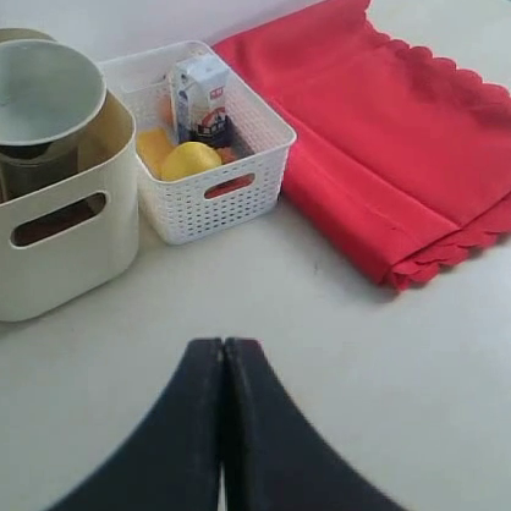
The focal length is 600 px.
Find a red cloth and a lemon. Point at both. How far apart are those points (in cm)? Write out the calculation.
Red cloth: at (418, 163), depth ≈ 65.3 cm
Lemon: at (191, 158), depth ≈ 58.0 cm
Gap across the image ≈ 24.2 cm
Depth gap = 65.3 − 58.0 = 7.3 cm
Total distance = √(gap across the image² + depth gap²) = √(24.2² + 7.3²) = 25.3 cm
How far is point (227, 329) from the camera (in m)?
0.51
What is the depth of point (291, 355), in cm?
48.9
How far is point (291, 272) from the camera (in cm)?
55.2
